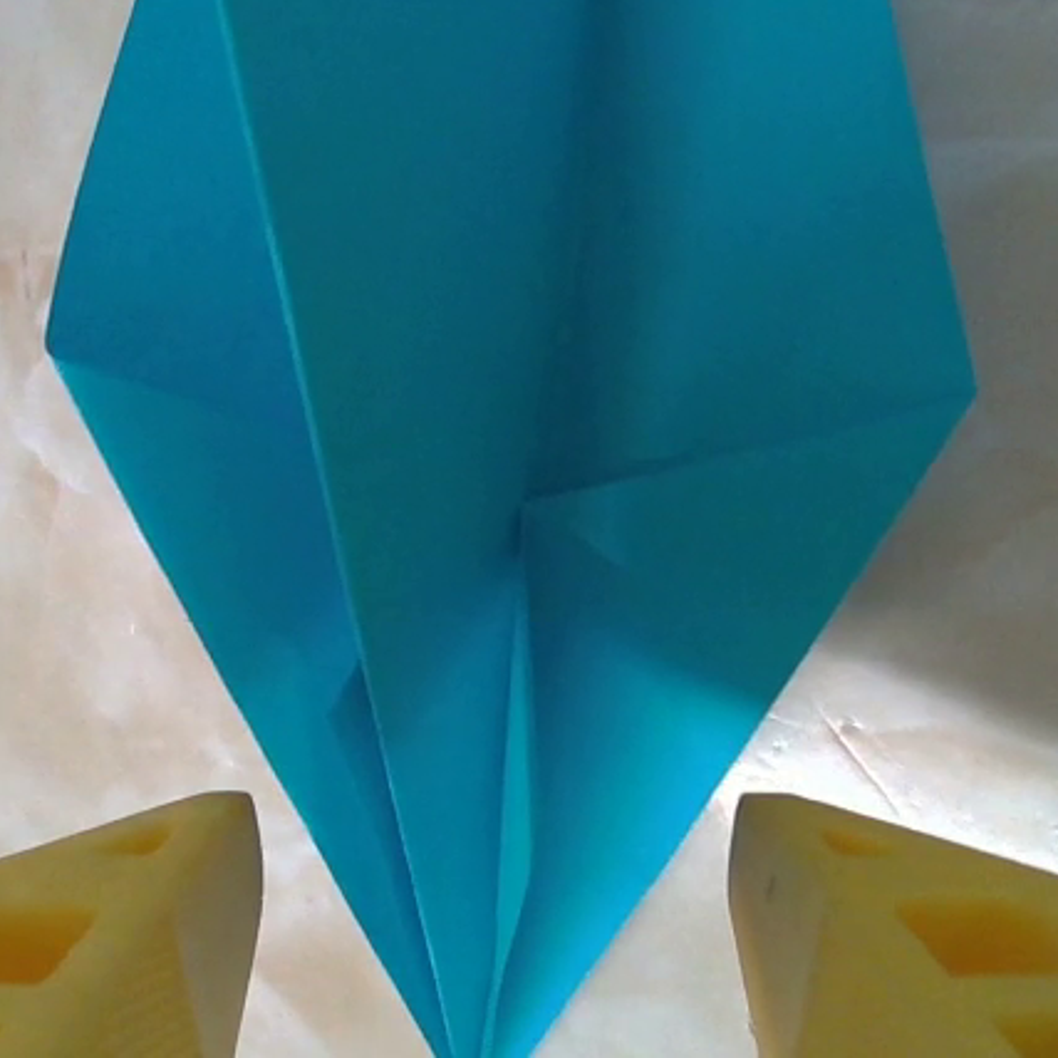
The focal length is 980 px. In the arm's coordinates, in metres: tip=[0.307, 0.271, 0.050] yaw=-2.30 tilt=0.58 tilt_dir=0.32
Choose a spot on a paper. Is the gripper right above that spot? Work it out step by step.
Paper: pixel (585, 192)
Spot straight below the gripper: (586, 753)
Error right in the image ≈ 0.001 m
Error up in the image ≈ 0.062 m
Image right, in the arm's axes = (cos(yaw), sin(yaw)) = (cos(-2.30), sin(-2.30)) = (-0.666, -0.746)
Image up, in the arm's axes = (-sin(yaw), cos(yaw)) = (0.746, -0.666)
Move = error right × image right + error up × image up = 0.001 × (-0.666, -0.746) + 0.062 × (0.746, -0.666) = (0.046, -0.042) m
Target = tip + move = (0.307, 0.271) + (0.046, -0.042) = (0.353, 0.229) m
Distance to move = √(0.046² + (-0.042)²) = 0.062 m
Lined up (within 0.02 m)? 0.062 ≥ 0.02, so no
